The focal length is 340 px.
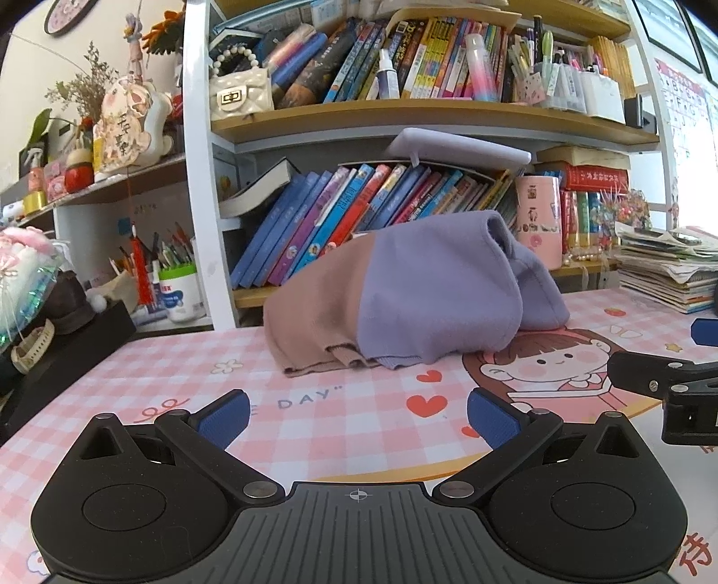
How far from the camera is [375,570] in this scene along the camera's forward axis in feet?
0.130

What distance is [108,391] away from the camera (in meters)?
0.317

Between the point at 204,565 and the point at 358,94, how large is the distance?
0.616 meters

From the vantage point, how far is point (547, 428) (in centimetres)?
7.9

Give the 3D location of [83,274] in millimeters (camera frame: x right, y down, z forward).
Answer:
(-640, -81, 577)

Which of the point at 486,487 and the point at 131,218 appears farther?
the point at 131,218

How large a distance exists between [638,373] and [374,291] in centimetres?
26.5

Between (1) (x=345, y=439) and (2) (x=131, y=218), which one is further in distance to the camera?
(2) (x=131, y=218)

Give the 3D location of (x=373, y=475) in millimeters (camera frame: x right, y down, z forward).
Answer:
(8, 104, 193)

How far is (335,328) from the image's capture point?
356 millimetres

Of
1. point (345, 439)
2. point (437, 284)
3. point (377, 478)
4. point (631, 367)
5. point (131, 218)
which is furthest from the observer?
point (131, 218)

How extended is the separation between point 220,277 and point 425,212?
0.353 meters

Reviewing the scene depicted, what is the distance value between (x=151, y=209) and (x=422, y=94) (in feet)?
2.285

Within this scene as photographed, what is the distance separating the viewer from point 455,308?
0.317m

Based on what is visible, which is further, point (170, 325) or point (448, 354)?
point (170, 325)

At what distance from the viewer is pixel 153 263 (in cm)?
62.7

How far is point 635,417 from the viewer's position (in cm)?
18.4

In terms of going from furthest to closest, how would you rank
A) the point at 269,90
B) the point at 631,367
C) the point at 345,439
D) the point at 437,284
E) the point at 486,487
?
the point at 269,90
the point at 437,284
the point at 345,439
the point at 631,367
the point at 486,487

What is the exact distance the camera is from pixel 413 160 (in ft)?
1.634

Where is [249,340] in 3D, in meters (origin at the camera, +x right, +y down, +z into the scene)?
(-0.153, 0.042, 0.446)

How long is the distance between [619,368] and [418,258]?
241mm

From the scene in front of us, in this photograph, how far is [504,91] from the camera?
50.9cm

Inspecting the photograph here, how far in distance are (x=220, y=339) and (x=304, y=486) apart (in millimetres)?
443
